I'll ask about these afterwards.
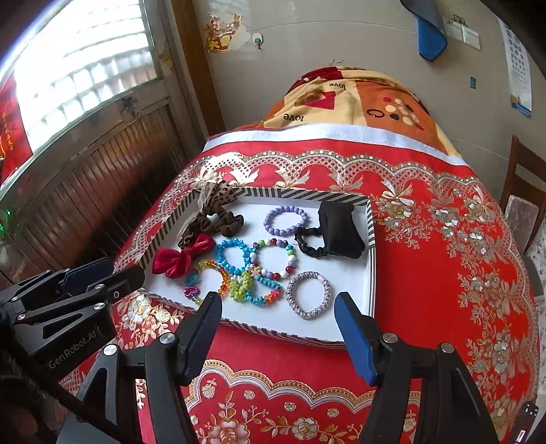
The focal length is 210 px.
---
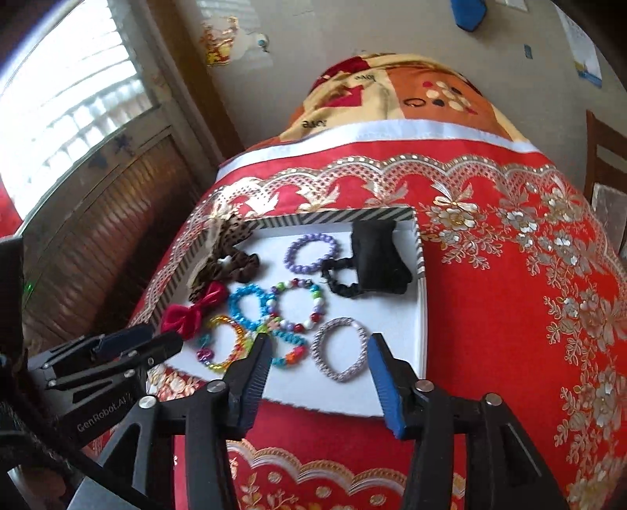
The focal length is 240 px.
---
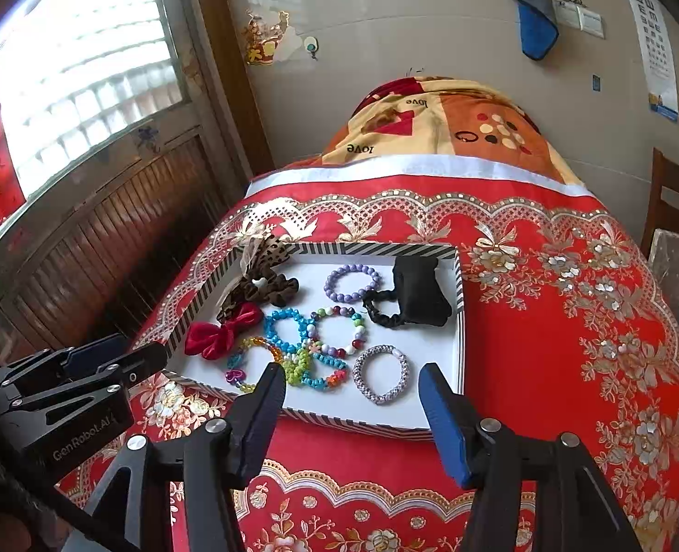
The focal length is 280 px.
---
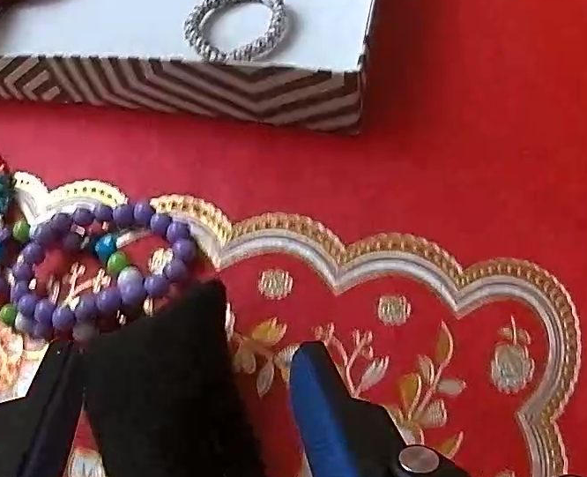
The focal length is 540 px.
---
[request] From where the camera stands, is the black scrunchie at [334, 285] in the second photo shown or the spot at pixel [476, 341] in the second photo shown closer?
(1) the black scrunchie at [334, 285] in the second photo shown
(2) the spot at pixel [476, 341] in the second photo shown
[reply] 2
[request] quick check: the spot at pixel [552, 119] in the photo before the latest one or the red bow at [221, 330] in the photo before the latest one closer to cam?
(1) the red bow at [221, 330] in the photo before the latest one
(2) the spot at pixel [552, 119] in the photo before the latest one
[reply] 1
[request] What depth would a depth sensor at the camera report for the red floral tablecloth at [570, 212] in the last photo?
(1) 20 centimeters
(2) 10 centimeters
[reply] 1
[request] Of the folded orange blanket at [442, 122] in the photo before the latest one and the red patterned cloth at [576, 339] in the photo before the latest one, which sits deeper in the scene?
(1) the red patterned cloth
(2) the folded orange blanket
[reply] 2
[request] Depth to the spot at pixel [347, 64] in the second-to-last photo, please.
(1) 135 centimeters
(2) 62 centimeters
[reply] 2
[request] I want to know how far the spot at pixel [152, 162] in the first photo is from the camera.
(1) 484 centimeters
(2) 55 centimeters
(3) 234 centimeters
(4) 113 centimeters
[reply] 2
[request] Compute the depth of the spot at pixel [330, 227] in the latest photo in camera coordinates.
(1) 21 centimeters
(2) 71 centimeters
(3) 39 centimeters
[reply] 1
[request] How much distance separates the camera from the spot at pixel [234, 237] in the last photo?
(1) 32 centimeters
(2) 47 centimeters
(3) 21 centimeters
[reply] 3
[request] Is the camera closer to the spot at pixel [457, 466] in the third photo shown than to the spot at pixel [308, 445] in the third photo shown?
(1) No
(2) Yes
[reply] 2
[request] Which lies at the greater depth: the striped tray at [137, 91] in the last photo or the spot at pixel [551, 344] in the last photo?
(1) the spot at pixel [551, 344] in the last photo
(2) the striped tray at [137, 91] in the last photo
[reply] 2
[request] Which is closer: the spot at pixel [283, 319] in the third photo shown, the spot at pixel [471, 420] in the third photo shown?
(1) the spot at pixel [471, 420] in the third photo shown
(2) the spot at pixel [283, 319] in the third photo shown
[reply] 1
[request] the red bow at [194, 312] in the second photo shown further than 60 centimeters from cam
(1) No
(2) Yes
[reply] 1
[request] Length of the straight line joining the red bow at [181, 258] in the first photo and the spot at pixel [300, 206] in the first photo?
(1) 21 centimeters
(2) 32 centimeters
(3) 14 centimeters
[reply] 1
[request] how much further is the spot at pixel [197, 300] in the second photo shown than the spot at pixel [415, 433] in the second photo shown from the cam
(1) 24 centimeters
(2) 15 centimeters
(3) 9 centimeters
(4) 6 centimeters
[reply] 1
